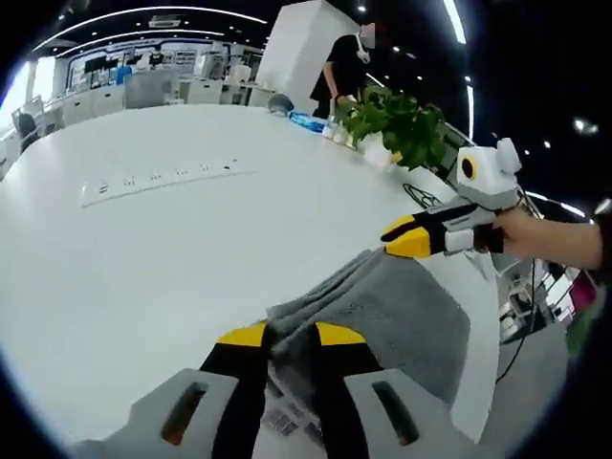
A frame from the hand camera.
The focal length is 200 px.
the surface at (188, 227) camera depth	19.3cm
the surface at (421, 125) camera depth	45.3cm
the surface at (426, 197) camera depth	60.6cm
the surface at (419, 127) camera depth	45.9cm
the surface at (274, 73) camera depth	249.6cm
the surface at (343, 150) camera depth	63.3cm
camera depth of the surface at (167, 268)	15.1cm
